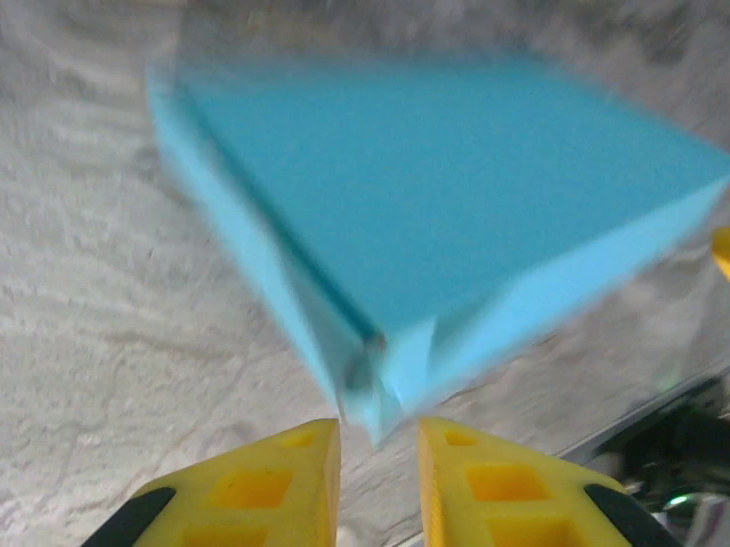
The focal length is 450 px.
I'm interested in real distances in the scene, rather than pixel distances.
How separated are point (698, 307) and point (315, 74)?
0.420 metres

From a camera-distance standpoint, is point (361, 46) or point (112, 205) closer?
point (112, 205)

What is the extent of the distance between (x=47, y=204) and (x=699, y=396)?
20.46 inches

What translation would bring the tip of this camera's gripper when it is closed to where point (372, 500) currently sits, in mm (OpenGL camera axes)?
(0, -78, -129)

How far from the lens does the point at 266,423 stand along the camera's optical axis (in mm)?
193

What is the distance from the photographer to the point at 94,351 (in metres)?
0.159

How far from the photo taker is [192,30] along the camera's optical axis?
177mm

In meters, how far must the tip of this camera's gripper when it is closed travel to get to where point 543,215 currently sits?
0.074

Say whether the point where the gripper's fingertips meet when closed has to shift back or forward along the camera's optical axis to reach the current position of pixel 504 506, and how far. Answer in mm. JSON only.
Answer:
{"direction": "back", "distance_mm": 35}

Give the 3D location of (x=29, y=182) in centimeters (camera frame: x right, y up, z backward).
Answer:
(-11.5, 3.1, -14.9)

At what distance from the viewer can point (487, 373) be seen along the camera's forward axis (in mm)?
266

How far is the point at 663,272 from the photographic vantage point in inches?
15.07

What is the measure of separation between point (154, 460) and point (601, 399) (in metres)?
0.304

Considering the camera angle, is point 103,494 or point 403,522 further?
point 403,522

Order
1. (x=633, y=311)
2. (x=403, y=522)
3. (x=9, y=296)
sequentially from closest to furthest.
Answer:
(x=9, y=296) → (x=403, y=522) → (x=633, y=311)

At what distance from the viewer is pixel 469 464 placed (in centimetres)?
6.9

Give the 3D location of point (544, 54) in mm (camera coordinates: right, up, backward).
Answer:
(117, 148, -297)

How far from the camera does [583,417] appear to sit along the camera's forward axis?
1.048 ft

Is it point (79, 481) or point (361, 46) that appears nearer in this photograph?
point (79, 481)

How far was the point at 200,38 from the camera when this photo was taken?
0.179m

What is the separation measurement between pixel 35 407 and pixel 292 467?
0.426ft

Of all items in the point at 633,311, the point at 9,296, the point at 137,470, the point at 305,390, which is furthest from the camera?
the point at 633,311

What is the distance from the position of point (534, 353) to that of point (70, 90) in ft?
0.906

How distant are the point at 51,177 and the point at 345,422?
0.510 feet

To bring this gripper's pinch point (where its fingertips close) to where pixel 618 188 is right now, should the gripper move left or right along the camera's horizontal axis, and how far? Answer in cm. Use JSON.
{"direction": "right", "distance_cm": 7.8}

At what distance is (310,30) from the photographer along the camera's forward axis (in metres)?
0.205

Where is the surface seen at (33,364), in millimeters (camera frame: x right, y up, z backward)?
(-114, -30, -149)
